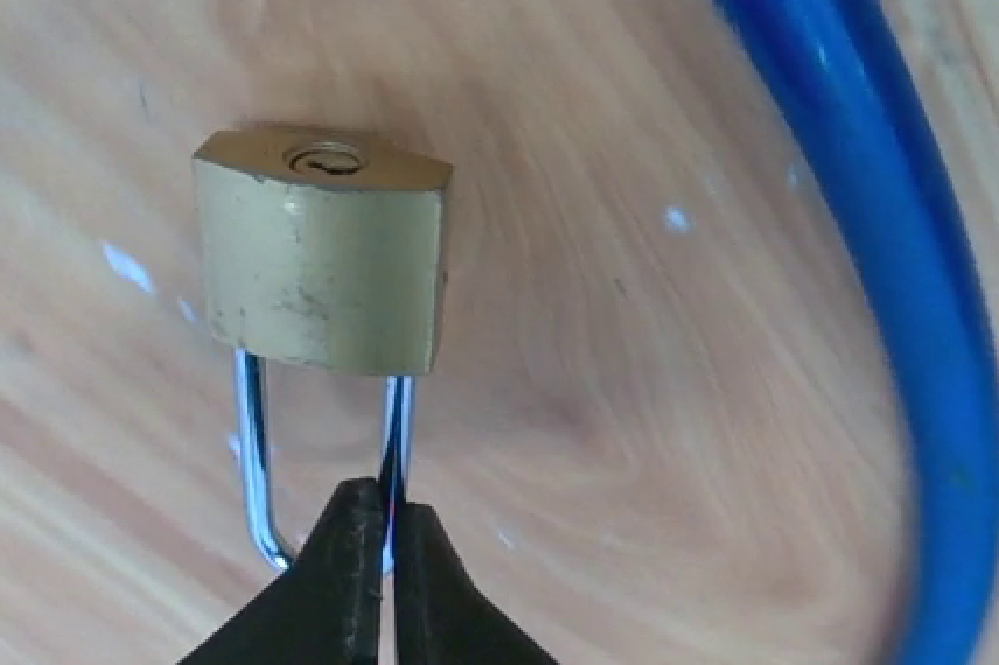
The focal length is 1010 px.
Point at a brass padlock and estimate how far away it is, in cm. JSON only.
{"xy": [318, 199], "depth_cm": 11.2}
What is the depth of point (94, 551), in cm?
21.6
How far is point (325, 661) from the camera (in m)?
0.084
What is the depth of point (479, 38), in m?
0.112
